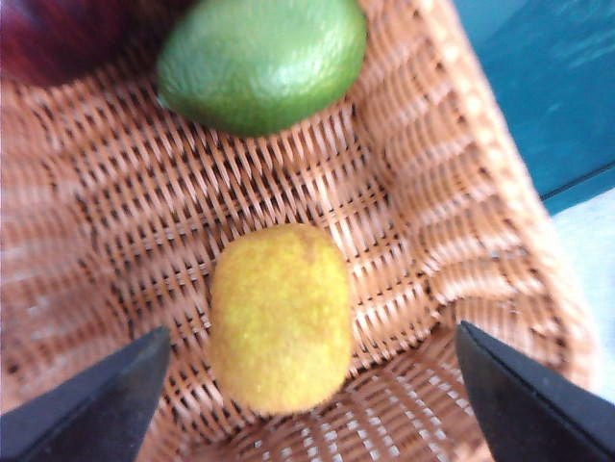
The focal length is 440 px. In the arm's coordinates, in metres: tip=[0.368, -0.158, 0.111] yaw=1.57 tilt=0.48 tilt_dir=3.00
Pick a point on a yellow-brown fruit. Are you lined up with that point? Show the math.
Yellow-brown fruit: at (281, 316)
Going straight down, the gripper lands at: (311, 327)
Gap right in the image ≈ -0.011 m
Gap up in the image ≈ 0.003 m
Image right, in the arm's axes = (cos(yaw), sin(yaw)) = (cos(1.57), sin(1.57)) = (0.001, 1.000)
Image up, in the arm's axes = (-sin(yaw), cos(yaw)) = (-1.000, 0.001)
Move = gap right × image right + gap up × image up = -0.011 × (0.001, 1.000) + 0.003 × (-1.000, 0.001) = (-0.003, -0.011) m
Goal = tip + move = (0.368, -0.158) + (-0.003, -0.011) = (0.365, -0.169) m
Length of the move = √((-0.003)² + (-0.011)²) = 0.011 m
Lined up (within 0.02 m)? 0.011 < 0.02, so yes
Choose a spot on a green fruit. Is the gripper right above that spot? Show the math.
Green fruit: at (261, 63)
Going straight down, the gripper lands at: (311, 327)
Gap right in the image ≈ -0.017 m
Gap up in the image ≈ 0.091 m
Image right, in the arm's axes = (cos(yaw), sin(yaw)) = (cos(1.57), sin(1.57)) = (0.001, 1.000)
Image up, in the arm's axes = (-sin(yaw), cos(yaw)) = (-1.000, 0.001)
Move = gap right × image right + gap up × image up = -0.017 × (0.001, 1.000) + 0.091 × (-1.000, 0.001) = (-0.091, -0.017) m
Goal = tip + move = (0.368, -0.158) + (-0.091, -0.017) = (0.277, -0.175) m
Length of the move = √((-0.091)² + (-0.017)²) = 0.093 m
Lined up (within 0.02 m)? 0.093 ≥ 0.02, so no
